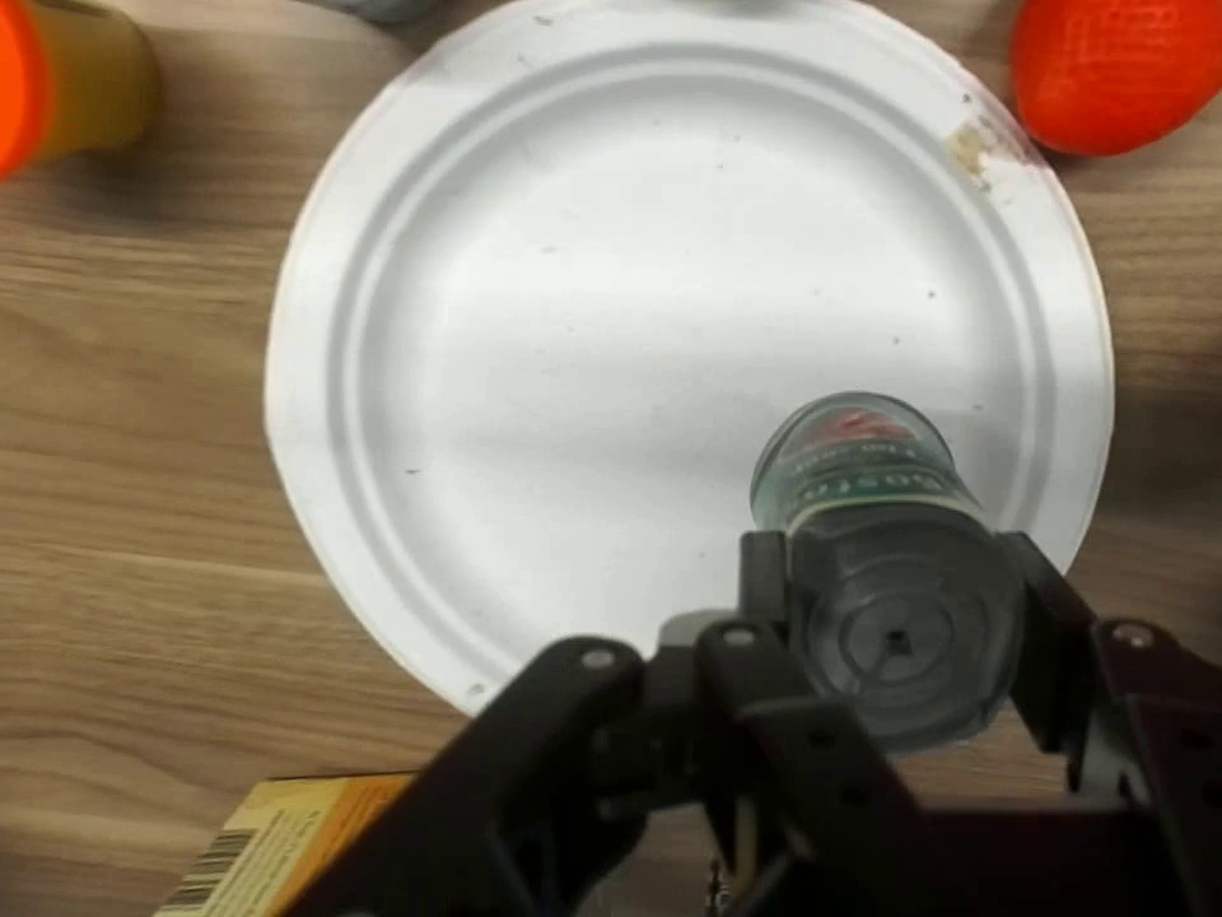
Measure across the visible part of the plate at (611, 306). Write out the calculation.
True size: about 21.3 cm
Edges: (265, 413), (1075, 213)
Size in pixels = sqrt((1075 - 265)^2 + (413 - 213)^2) = 834 px
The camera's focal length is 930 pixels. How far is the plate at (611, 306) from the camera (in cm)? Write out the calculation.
Depth = focal length * true size / size in pixels = 930 * 21.3 / 834 = 23.8 cm
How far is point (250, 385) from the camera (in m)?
0.270
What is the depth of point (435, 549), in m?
0.277
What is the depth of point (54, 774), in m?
0.328
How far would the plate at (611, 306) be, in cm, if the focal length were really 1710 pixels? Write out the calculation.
Depth = focal length * true size / size in pixels = 1710 * 21.3 / 834 = 43.7 cm
